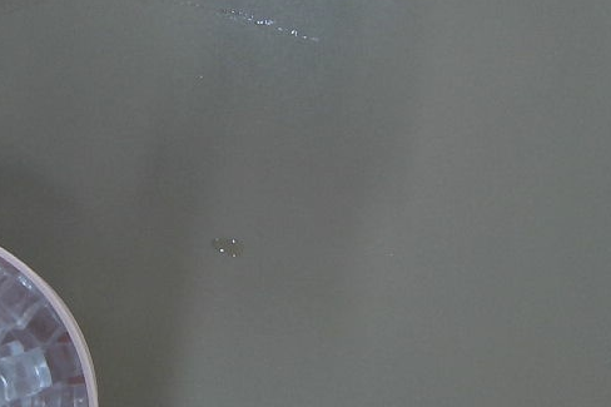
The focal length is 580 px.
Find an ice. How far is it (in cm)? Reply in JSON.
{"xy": [24, 373], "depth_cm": 31.3}
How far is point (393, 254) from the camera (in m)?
0.39
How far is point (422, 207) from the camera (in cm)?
39.1
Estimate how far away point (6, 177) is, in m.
0.38
